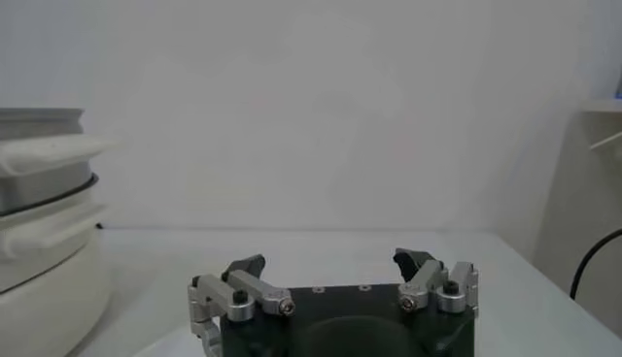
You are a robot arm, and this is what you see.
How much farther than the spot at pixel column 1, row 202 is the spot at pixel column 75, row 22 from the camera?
11.9 inches
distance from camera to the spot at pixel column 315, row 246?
20.3 inches
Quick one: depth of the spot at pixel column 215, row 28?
20.4 inches
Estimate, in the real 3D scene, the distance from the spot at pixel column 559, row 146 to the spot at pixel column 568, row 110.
2.3 inches
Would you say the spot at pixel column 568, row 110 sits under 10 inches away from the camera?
No
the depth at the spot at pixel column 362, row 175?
22.1 inches
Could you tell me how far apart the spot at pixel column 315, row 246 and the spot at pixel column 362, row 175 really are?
5.9 inches
